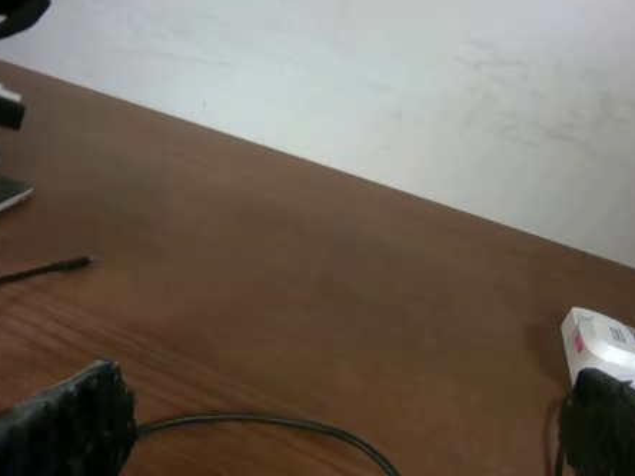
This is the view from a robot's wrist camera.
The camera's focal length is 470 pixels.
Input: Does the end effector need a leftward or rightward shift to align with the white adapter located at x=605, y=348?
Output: Right, as far as I can tell.
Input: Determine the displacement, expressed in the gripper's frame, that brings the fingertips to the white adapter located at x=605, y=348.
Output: Move the gripper 182 millimetres right, 154 millimetres down and 194 millimetres forward.
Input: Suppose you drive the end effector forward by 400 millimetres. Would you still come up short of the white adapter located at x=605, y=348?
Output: no
